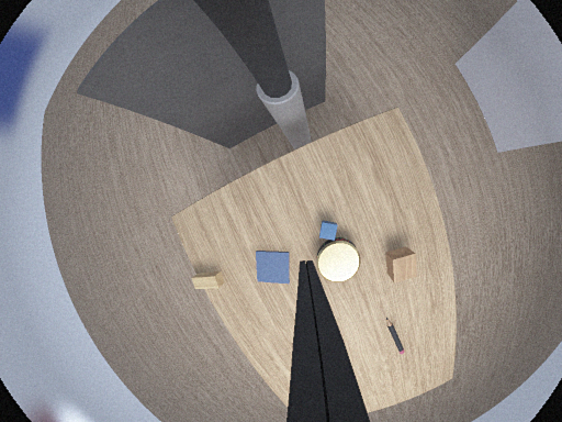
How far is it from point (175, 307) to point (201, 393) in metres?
1.27

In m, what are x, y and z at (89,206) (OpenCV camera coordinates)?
(-2.060, -0.053, 1.496)

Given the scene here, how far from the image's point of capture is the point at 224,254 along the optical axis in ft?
1.45

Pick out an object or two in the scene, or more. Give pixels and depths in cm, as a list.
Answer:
- can (338, 259): 35.9 cm
- block (328, 230): 36.4 cm
- tile (272, 266): 41.4 cm
- marker (395, 336): 37.0 cm
- cube (401, 264): 32.3 cm

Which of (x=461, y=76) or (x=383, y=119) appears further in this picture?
(x=461, y=76)

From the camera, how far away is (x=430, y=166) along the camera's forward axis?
2.991 feet

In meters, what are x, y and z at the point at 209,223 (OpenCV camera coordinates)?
(-0.163, 0.029, 0.441)

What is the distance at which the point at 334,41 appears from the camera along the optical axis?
928mm

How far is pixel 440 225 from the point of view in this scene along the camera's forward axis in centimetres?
34.3

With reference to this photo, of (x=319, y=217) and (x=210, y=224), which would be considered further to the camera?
(x=210, y=224)

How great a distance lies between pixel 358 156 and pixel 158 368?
9.200 feet

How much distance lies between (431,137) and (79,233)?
3.49 metres

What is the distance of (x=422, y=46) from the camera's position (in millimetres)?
804

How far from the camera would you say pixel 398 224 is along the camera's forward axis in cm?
36.3

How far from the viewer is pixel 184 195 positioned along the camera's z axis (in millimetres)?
1212

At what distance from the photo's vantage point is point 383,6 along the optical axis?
80.0 centimetres

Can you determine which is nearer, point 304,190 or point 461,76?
point 304,190

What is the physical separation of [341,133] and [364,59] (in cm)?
100.5
